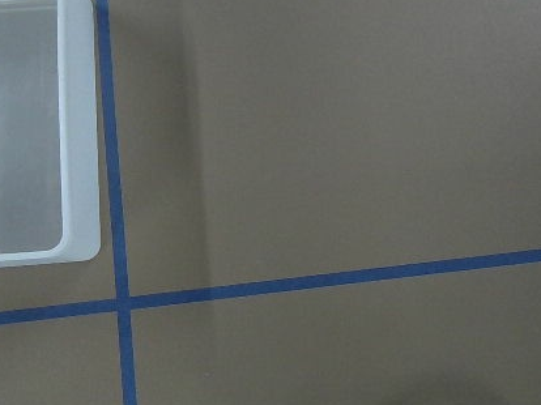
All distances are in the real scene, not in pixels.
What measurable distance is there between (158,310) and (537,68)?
0.37 meters

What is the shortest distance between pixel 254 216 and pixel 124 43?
0.18m

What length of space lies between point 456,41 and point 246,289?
273mm

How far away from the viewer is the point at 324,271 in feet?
1.57

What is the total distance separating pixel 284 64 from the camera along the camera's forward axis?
20.09 inches

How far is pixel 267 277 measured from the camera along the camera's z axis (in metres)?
0.48

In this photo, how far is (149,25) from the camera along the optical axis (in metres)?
0.52

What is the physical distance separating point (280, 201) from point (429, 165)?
0.13 meters

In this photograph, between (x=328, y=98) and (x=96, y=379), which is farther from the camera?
(x=328, y=98)

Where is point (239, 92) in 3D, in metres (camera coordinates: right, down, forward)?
(-0.025, -0.091, 0.506)

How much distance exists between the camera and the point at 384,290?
474 mm

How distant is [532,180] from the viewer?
1.607ft

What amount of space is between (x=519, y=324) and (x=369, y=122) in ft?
0.66

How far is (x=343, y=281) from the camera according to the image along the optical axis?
0.48 m

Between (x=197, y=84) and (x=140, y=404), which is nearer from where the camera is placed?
(x=140, y=404)

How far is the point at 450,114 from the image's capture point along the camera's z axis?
501 millimetres

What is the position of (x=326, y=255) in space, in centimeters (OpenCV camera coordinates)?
(4.4, 4.2, 48.0)

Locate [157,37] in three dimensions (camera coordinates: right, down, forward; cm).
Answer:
(-9.3, -13.7, 51.5)

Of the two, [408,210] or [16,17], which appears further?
[16,17]

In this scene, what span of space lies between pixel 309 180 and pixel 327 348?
0.13 metres

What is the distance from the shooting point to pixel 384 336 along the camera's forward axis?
0.47 metres
